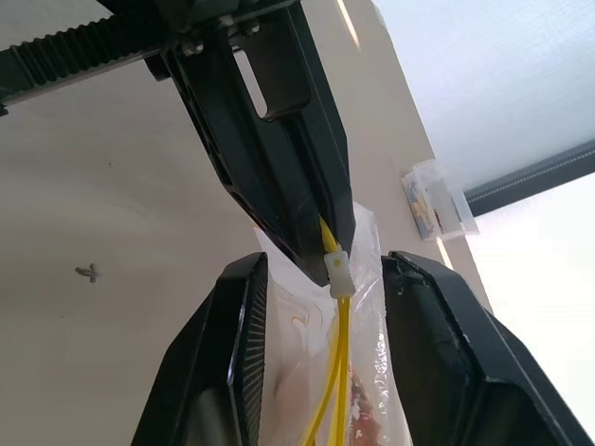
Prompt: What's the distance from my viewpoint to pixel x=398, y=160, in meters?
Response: 0.514 meters

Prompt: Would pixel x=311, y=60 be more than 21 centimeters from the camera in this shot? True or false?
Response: false

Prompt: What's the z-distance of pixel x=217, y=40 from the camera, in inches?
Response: 3.3 inches

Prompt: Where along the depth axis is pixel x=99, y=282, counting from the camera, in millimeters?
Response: 139 millimeters

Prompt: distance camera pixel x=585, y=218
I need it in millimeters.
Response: 719 millimeters

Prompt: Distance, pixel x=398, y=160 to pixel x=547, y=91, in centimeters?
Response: 51.0 centimeters

